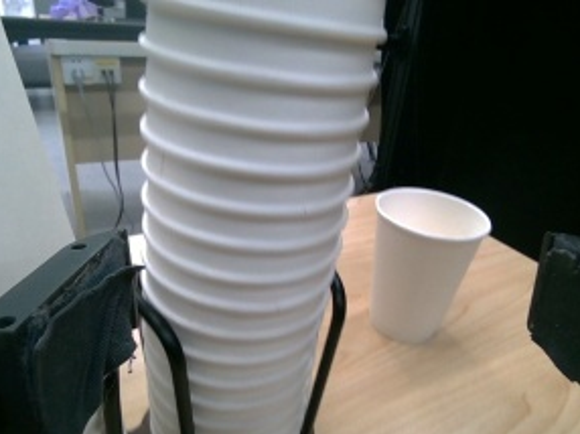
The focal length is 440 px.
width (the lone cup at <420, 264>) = 3 inches.
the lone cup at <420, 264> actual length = 5 inches.
